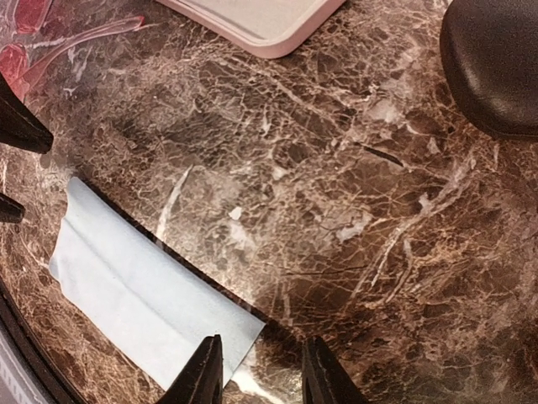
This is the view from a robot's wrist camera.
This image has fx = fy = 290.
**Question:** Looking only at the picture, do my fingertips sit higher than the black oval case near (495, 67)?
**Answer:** No.

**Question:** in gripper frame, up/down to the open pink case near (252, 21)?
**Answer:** Roughly 115 mm up.

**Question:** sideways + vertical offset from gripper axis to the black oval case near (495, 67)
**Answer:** Move the gripper 80 mm to the right and 99 mm up.

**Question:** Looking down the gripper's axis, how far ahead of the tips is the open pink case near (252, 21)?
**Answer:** 87 mm or so.

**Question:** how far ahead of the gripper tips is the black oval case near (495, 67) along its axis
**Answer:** Approx. 20 mm.

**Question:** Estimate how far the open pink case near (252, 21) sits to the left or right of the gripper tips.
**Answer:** Maybe 5 mm to the left.

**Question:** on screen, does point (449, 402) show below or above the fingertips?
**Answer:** Point (449, 402) appears below the fingertips in the picture.

